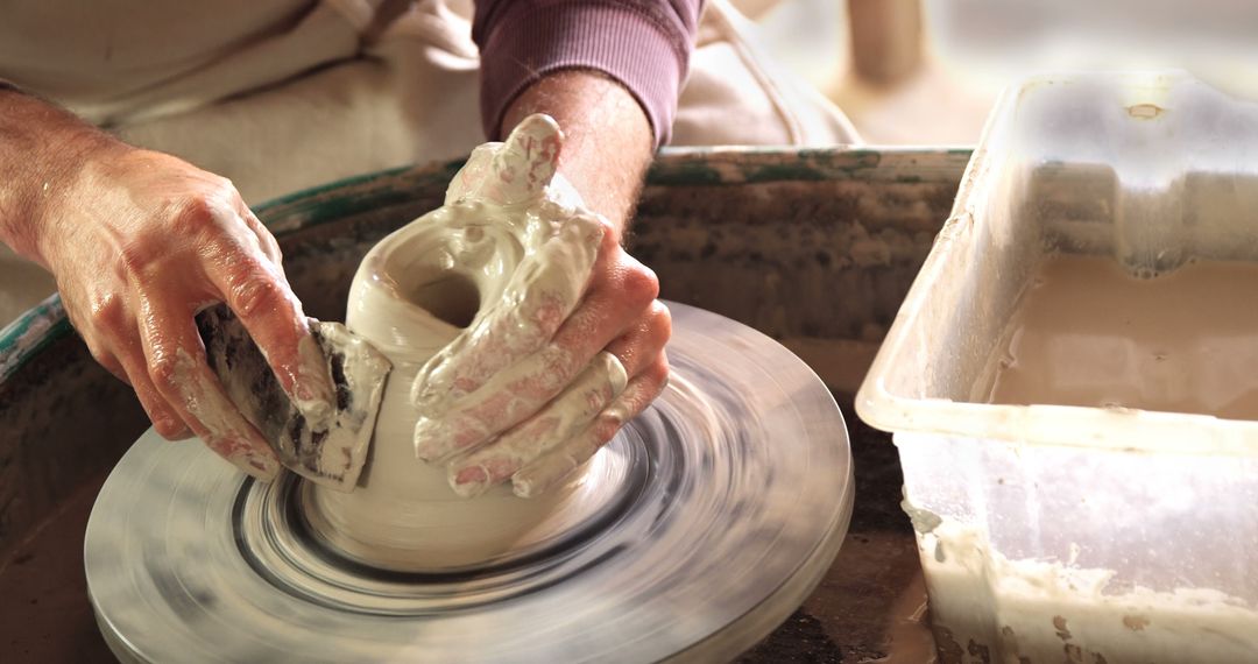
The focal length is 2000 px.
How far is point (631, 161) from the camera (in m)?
1.238
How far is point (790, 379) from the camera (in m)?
1.060
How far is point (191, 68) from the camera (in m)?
1.368
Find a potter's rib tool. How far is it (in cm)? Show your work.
Location: (282, 417)
Endpoints: (197, 319), (367, 443)
Span in the image = √((367 − 197)² + (443 − 319)²) = 210 px
Actual span ≈ 10.0 cm
Distance = focal length × actual span / span in the image = 2000 × 10.0 / 210 = 95.2 cm
